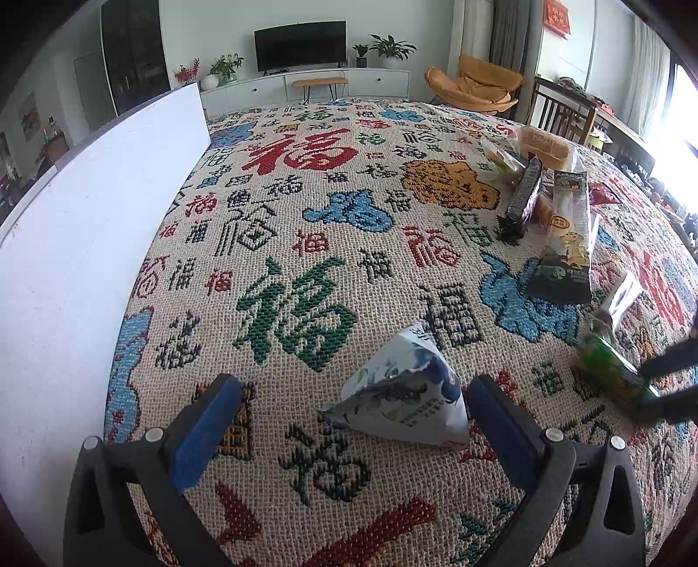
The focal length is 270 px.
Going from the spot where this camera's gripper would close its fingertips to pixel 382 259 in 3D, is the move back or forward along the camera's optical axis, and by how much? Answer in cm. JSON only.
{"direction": "forward", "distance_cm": 2.5}

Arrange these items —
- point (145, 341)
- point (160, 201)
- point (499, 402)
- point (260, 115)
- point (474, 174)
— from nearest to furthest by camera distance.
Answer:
1. point (499, 402)
2. point (145, 341)
3. point (160, 201)
4. point (474, 174)
5. point (260, 115)

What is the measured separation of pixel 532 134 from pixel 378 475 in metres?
0.38

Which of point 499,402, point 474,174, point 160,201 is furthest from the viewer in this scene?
point 474,174

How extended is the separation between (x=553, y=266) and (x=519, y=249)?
0.116 ft

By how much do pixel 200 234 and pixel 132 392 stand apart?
0.12 meters

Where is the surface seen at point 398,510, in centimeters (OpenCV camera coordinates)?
(1.7, 8.0, 7.9)

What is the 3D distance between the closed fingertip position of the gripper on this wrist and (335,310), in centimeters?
3.1

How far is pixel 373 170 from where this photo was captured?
0.22 m

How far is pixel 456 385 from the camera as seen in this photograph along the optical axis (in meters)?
0.09

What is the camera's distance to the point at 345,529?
74 mm

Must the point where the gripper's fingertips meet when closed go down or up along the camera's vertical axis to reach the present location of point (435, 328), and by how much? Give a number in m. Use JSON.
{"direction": "up", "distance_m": 0.020}

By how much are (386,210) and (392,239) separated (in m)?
0.03

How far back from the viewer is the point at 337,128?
0.30m

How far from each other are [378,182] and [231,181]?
13.8 cm

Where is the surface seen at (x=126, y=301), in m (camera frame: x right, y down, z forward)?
(-0.152, 0.001, 0.134)

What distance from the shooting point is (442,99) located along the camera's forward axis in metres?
1.48

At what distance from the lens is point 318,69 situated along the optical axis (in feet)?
5.88

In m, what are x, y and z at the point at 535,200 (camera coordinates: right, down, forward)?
(0.146, -0.079, 0.168)

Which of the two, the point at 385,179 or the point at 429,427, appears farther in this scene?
the point at 385,179

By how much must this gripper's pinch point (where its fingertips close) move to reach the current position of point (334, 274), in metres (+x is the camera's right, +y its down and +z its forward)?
(-0.010, -0.049, 0.018)

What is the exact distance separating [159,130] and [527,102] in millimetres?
2716

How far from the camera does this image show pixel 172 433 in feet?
0.20

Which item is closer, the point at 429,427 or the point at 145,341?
the point at 429,427

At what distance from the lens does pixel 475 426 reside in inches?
3.91

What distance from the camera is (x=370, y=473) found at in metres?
0.09
